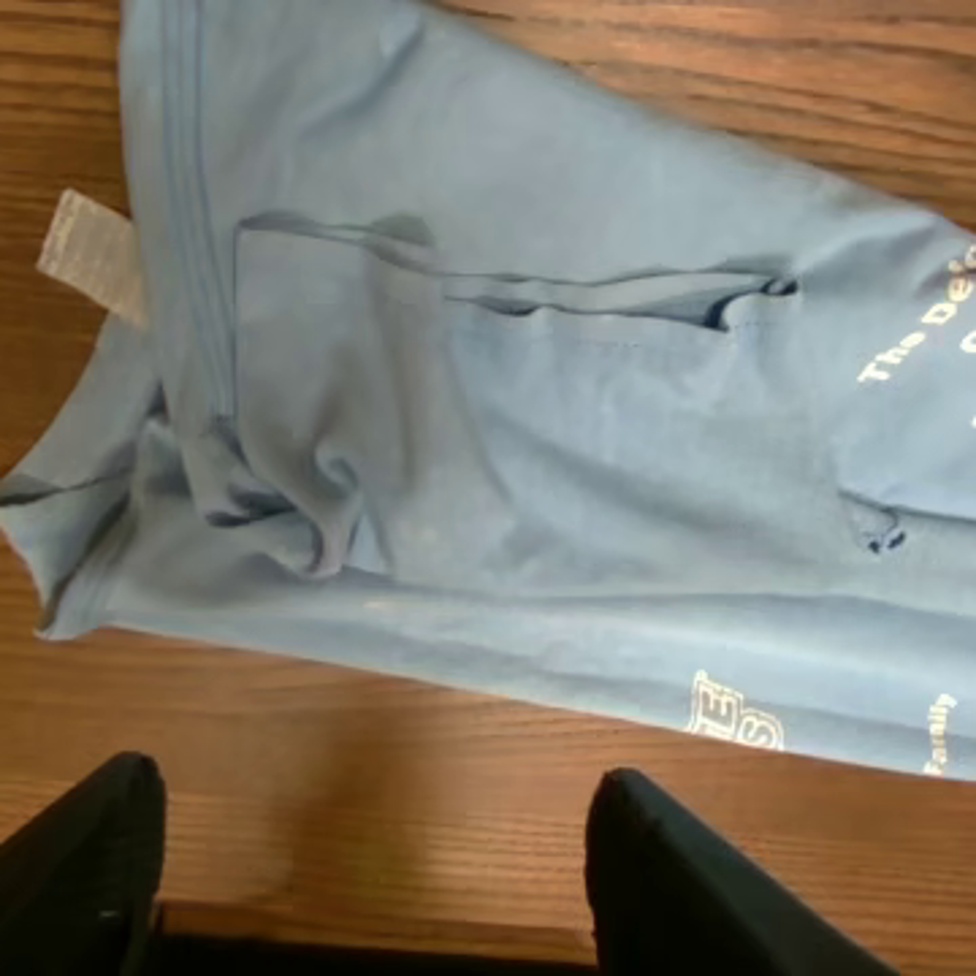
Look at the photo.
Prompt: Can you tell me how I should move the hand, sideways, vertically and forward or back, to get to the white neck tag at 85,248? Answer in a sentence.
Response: For the tool tip to get to the white neck tag at 85,248, move it 8.8cm to the left, 2.2cm up and 19.3cm forward.

